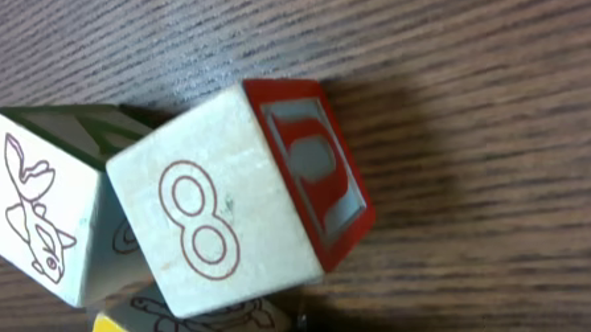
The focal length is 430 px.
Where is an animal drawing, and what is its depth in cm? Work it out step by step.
Location: (48, 240)
Opposite edges: (13, 136), (57, 282)
Size in pixels = √((57 - 13)² + (282 - 136)²) = 152 px
True size ≈ 2.8 cm
Depth = focal length · true size / size in pixels = 430 · 2.8 / 152 = 7.9 cm
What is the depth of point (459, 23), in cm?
7.2
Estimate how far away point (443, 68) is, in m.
0.075
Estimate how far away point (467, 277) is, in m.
0.081
